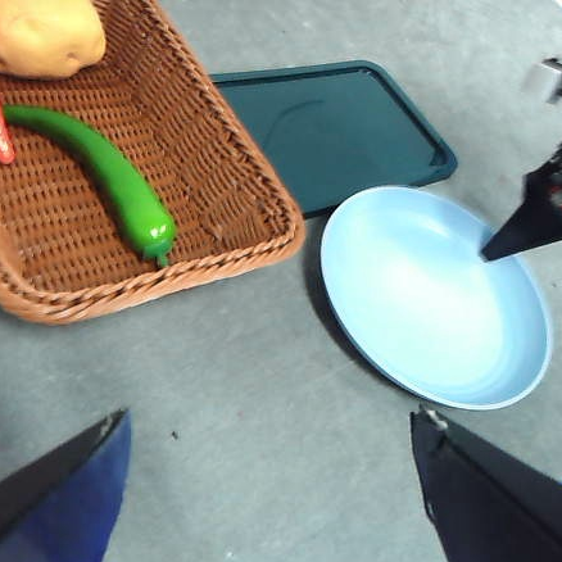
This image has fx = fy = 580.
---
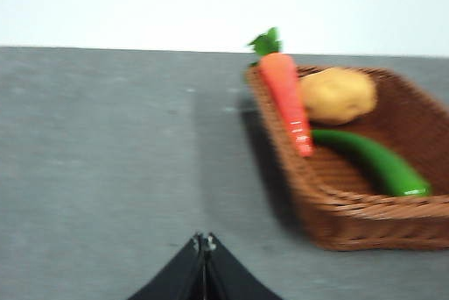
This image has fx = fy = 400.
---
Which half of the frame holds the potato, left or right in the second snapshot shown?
right
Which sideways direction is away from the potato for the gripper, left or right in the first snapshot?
right
